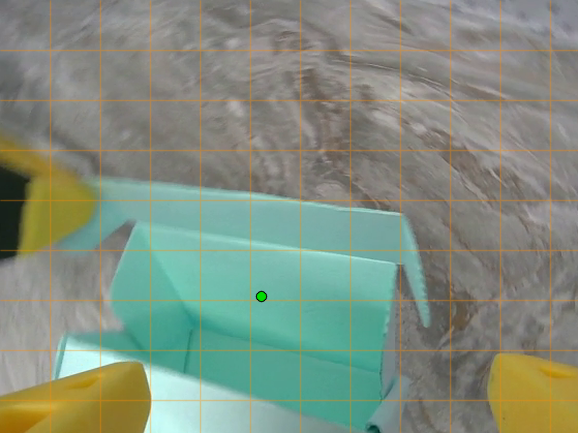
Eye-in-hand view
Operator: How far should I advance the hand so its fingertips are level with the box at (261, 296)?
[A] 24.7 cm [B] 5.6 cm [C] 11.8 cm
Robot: C
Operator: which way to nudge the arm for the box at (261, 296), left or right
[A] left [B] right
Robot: A
